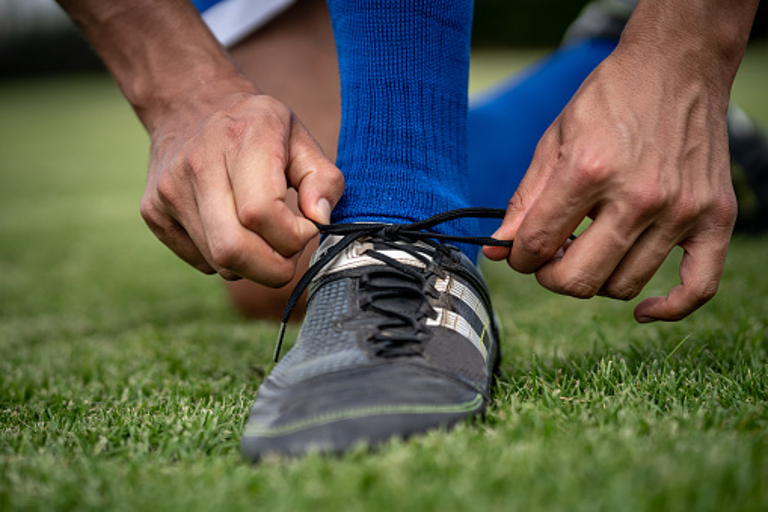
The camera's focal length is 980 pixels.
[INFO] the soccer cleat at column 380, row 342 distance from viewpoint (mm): 419
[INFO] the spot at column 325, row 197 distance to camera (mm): 448
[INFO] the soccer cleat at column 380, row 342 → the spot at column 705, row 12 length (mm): 206
